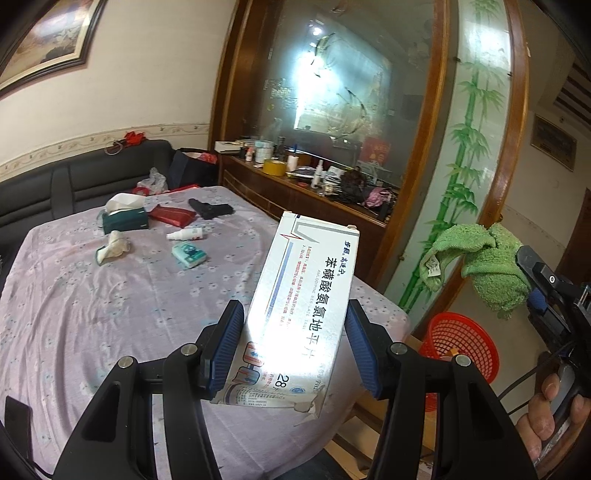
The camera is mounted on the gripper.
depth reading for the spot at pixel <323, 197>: 77.6 cm
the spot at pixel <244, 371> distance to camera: 9.1 cm
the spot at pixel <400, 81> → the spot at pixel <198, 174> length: 126.7 cm
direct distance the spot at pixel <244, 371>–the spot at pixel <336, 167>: 92.7 cm
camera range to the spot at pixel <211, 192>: 87.0 cm
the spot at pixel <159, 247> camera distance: 50.1 cm
